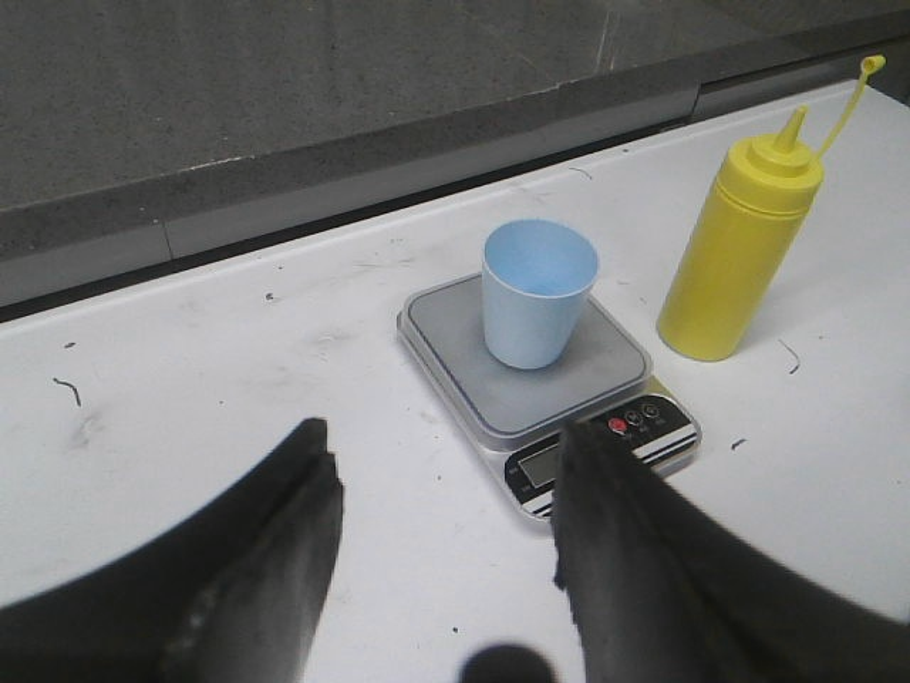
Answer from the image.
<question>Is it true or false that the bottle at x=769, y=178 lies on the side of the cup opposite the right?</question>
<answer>False</answer>
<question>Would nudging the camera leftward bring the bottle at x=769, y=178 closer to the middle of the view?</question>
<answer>No</answer>
